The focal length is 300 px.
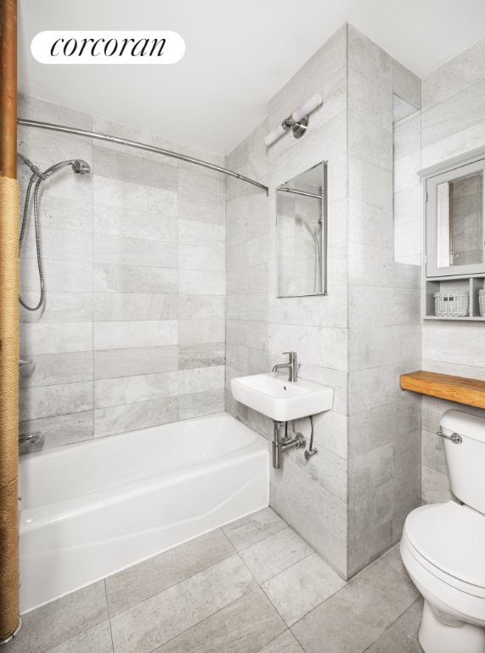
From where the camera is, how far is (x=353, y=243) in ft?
4.73

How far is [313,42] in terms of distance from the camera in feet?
4.87

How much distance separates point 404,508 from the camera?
1.69 m

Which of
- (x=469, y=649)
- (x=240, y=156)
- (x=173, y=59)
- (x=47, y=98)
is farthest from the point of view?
(x=240, y=156)

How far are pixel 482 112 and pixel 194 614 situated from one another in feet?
8.70

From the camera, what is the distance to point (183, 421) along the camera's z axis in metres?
2.40

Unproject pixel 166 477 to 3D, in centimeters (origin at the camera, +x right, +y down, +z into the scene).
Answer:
(-42, 82, 165)

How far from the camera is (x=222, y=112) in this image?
2016mm

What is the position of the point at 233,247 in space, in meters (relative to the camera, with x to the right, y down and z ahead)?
(-0.08, -0.64, 2.46)

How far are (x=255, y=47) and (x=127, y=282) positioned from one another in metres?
1.54

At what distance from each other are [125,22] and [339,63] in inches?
39.8

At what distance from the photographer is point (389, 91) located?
1.56 metres

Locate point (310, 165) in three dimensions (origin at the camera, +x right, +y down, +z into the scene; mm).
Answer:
(360, -853, 1608)

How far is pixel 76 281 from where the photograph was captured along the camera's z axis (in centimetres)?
200

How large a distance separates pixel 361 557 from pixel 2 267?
2.02 meters

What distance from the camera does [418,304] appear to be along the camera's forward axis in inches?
68.4

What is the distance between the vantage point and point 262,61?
1604mm

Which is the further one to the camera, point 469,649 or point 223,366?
point 223,366

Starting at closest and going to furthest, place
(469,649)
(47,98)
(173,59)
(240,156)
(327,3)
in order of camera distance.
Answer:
(469,649) < (327,3) < (173,59) < (47,98) < (240,156)

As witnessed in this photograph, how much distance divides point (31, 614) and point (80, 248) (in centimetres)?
189

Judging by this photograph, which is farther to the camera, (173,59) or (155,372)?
(155,372)

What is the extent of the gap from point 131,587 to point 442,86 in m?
2.98

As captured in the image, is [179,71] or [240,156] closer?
[179,71]
